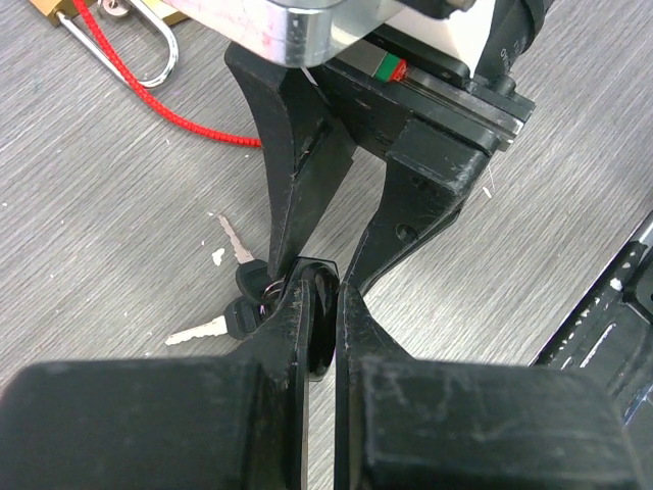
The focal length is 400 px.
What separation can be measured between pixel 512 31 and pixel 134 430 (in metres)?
0.143

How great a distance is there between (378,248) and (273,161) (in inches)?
1.99

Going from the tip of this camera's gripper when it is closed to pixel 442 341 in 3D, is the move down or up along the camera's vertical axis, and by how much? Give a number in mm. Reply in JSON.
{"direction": "down", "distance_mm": 43}

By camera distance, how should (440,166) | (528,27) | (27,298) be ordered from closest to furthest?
(440,166) < (528,27) < (27,298)

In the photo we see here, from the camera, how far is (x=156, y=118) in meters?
0.257

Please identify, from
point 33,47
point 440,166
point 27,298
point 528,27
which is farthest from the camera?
point 33,47

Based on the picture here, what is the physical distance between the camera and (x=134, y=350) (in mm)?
235

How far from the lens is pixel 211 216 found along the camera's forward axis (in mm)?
252

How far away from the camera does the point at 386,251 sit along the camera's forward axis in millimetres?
147

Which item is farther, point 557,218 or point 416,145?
point 557,218

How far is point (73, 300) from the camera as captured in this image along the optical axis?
0.235 m

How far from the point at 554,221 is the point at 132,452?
0.989 ft

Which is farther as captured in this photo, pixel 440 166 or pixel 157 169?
pixel 157 169

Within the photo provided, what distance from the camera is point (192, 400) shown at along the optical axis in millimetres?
32

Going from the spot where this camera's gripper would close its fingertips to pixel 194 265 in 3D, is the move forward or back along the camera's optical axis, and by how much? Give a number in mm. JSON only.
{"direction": "forward", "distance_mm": 96}

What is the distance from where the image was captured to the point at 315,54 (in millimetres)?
62

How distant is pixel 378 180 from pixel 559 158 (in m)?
0.134

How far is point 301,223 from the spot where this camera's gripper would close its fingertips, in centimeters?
4.2

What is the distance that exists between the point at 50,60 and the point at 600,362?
1.347 ft

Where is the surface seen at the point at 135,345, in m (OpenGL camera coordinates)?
(-0.113, -0.058, -0.235)

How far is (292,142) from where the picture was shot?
0.132m

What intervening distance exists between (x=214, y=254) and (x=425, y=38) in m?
0.187

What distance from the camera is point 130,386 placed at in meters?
0.033

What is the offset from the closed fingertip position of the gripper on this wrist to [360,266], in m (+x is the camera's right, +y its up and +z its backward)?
(0.016, 0.009, -0.011)

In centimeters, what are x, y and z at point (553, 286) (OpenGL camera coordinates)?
(15.3, -2.7, -26.8)

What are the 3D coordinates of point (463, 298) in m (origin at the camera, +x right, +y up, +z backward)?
(0.089, -0.034, -0.260)

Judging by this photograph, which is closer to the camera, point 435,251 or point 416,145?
point 416,145
